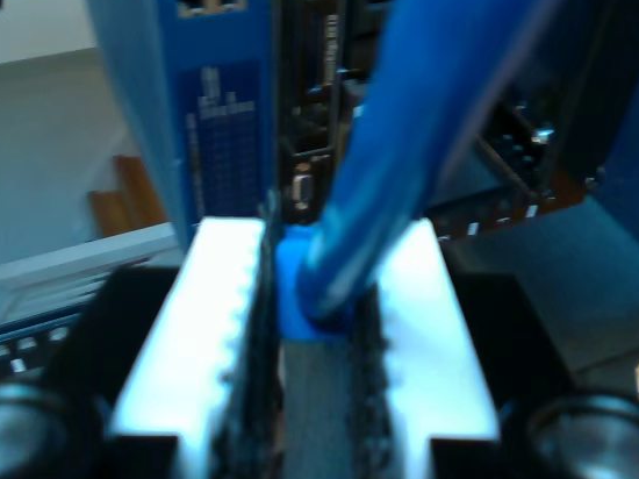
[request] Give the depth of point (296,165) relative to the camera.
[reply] Roughly 329 millimeters.
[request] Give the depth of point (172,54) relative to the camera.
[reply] Roughly 279 millimeters.
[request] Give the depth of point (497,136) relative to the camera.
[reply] Roughly 491 millimeters.
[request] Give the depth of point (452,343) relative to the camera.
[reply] Roughly 79 millimeters.
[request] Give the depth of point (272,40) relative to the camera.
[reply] Roughly 286 millimeters.
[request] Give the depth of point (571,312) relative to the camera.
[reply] Roughly 1032 millimeters.
